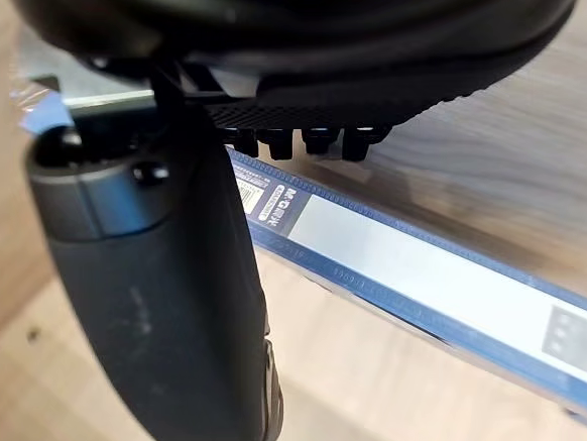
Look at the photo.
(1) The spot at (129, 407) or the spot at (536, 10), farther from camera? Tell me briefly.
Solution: Probably the spot at (129, 407).
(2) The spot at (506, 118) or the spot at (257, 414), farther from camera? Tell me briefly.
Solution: Probably the spot at (506, 118).
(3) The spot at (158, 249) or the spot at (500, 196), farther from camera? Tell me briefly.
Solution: Probably the spot at (500, 196).
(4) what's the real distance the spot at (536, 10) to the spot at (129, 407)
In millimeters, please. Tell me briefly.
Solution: About 102 mm apart.
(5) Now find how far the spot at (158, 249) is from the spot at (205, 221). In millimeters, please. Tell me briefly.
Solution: Close to 9 mm.
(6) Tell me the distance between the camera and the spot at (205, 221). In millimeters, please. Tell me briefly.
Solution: 56 mm from the camera.
